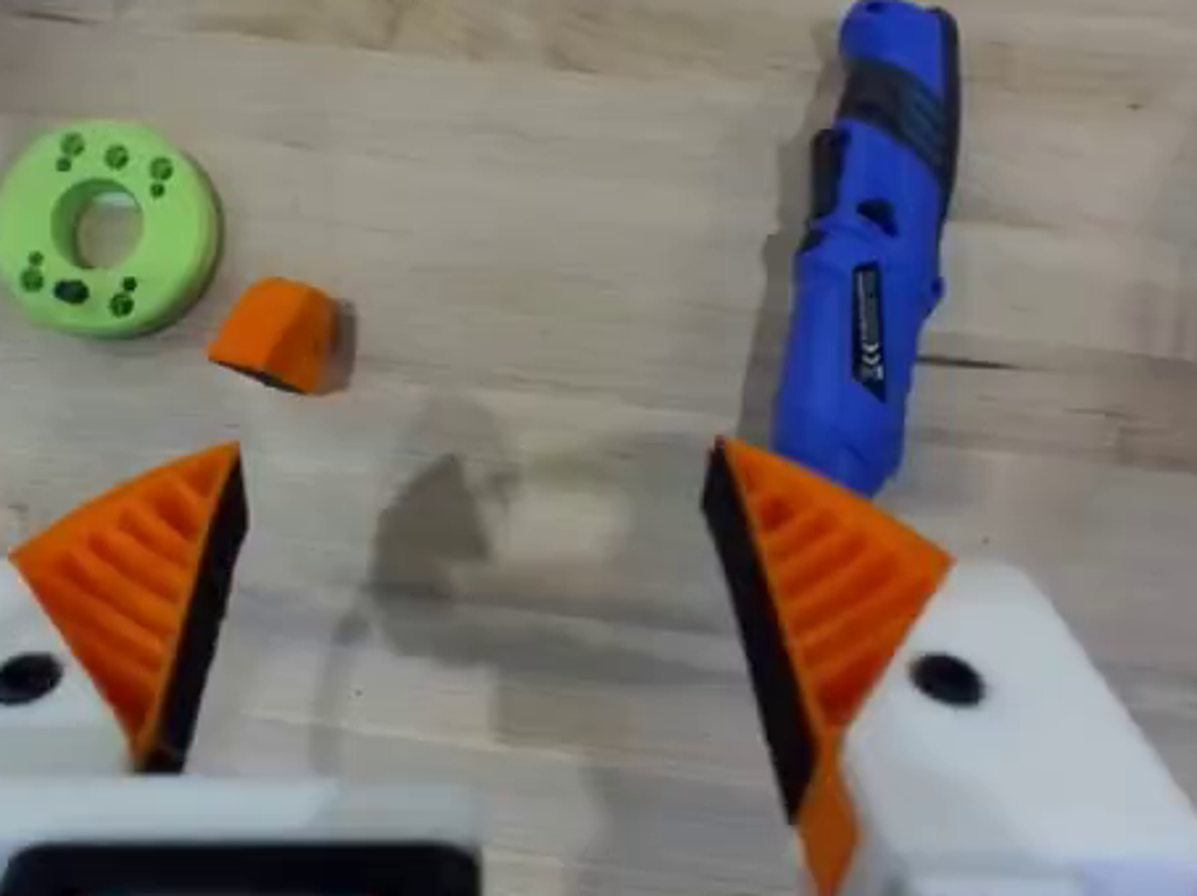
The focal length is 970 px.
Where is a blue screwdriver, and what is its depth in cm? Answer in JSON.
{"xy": [874, 254], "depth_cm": 35.4}
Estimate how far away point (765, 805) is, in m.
0.38
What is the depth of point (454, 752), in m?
0.39
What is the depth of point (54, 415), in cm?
40.6
